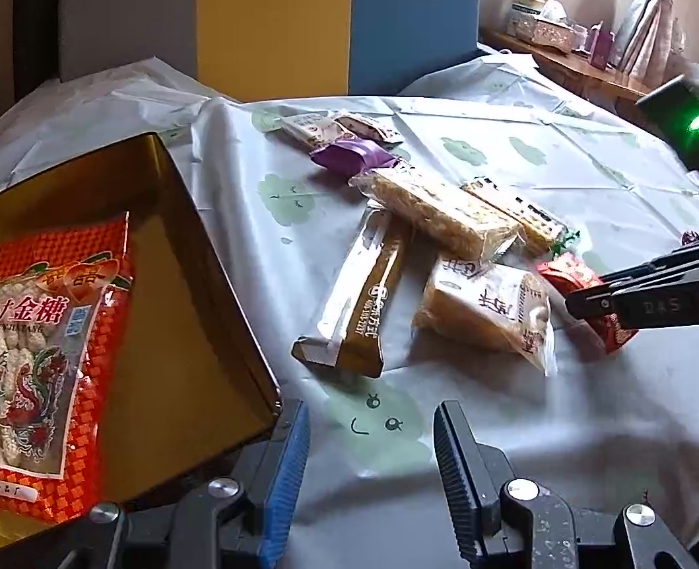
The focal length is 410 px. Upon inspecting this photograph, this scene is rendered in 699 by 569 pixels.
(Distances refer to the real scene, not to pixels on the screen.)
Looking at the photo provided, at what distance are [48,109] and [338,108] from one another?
0.529m

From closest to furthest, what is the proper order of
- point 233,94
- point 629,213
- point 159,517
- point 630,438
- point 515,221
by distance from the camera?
point 159,517
point 630,438
point 515,221
point 629,213
point 233,94

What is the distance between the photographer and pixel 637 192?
409 mm

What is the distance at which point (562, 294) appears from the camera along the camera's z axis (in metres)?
0.240

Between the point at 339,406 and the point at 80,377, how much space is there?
13.2 centimetres

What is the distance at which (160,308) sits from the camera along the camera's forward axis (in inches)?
8.60

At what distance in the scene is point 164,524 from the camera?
0.208 ft

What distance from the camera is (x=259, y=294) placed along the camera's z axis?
0.222 m

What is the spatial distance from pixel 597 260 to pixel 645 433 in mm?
160

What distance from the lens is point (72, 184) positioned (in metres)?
0.261

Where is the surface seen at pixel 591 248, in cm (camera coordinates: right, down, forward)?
(20.6, -3.3, 30.3)

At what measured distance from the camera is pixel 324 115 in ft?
1.388

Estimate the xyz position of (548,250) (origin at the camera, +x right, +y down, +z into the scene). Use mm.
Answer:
(150, -27, 280)

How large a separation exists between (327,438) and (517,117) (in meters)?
0.527

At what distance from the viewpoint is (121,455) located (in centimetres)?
15.5

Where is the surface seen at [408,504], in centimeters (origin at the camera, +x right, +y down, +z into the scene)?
(2.4, 9.1, 15.0)

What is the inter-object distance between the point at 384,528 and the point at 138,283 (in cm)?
19.8

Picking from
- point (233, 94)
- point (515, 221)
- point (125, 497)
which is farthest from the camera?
point (233, 94)

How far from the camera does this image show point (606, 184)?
0.405 meters

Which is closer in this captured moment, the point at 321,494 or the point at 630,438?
the point at 321,494

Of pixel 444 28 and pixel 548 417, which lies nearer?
pixel 548 417

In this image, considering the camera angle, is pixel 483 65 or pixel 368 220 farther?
pixel 483 65

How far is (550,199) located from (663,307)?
24.9 centimetres
